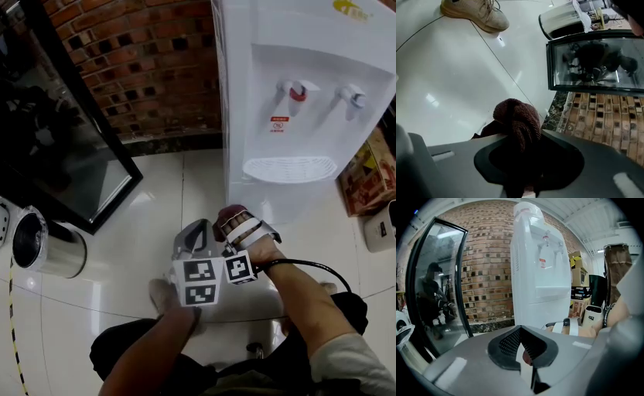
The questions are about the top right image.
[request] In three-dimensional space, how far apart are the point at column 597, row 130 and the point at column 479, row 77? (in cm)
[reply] approximately 67 cm
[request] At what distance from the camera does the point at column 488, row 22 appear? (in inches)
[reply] approximately 8 in
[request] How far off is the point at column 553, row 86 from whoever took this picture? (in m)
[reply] approximately 0.54 m
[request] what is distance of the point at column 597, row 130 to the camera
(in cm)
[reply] approximately 35 cm
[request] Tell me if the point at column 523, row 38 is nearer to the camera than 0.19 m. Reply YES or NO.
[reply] NO
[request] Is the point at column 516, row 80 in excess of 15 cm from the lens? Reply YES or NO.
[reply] YES
